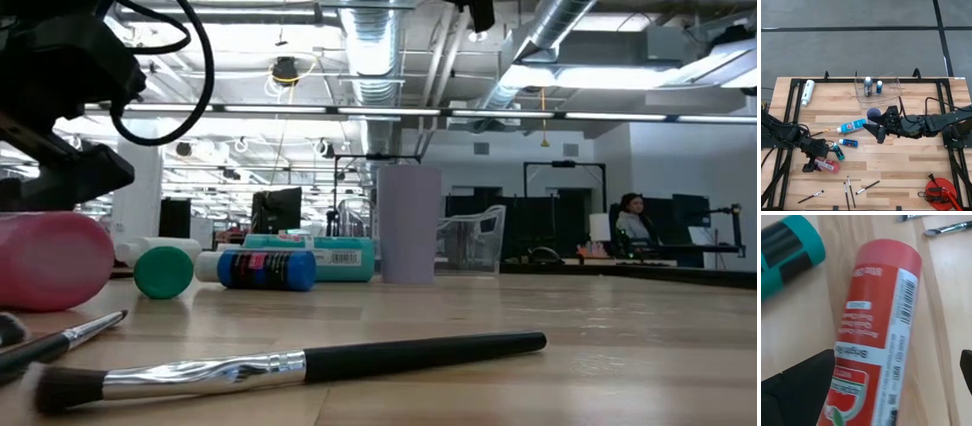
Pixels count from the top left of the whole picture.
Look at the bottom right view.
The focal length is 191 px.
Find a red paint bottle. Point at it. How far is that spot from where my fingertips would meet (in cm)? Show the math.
Where the fingertips would meet: at (902, 355), depth ~ 11.0 cm
Red paint bottle: at (872, 338), depth ~ 10.6 cm
Ahead = object depth - fingertip depth = 10.6 - 11.0 = -0.4 cm
Right of the fingertips ~ -1.7 cm
Down from the fingertips ~ -1.0 cm
Total distance = sqrt(ahead**2 + right**2 + down**2) = sqrt((-0.4)**2 + (-1.7)**2 + (-1.0)**2) = 2.0 cm
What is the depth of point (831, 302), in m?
0.146
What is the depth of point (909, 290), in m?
0.118
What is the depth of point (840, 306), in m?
0.149
